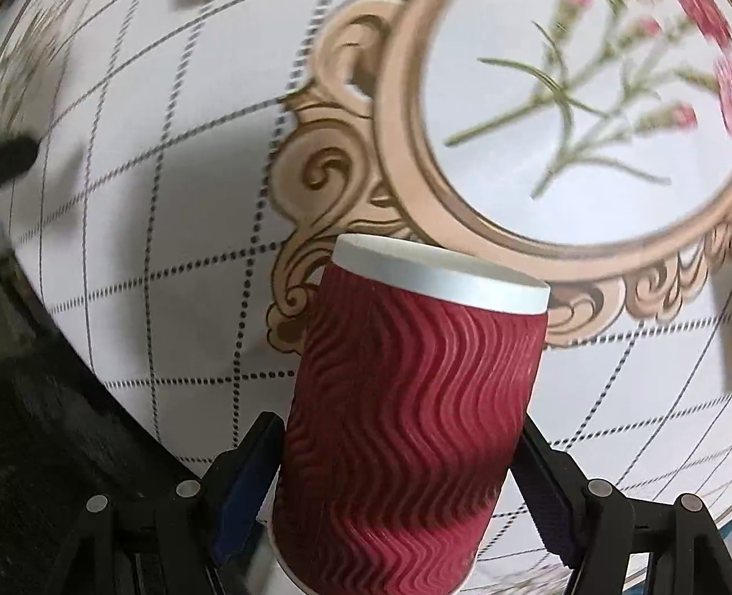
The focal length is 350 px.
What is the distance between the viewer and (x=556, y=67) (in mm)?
93

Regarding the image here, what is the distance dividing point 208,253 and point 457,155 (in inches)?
4.11

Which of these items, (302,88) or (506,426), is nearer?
(506,426)

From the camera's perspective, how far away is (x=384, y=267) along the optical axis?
0.068 m

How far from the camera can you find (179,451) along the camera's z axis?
180mm

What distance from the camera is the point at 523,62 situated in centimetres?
9.5

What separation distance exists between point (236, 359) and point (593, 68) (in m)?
0.194

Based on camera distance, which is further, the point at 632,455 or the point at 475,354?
the point at 632,455

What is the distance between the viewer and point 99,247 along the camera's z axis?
0.143m

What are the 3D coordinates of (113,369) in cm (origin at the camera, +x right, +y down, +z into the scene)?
(-15.5, 4.0, 16.8)

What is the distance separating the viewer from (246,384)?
0.154 metres

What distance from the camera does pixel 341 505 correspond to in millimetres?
73

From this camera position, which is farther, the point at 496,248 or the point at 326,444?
the point at 496,248

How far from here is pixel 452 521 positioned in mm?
74

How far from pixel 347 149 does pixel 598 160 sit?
9.3 centimetres

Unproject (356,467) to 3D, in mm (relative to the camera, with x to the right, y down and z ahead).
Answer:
(-2, 38, 71)

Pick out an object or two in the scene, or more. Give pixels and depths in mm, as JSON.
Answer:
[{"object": "dark red ripple paper cup", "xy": [407, 426], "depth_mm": 68}]
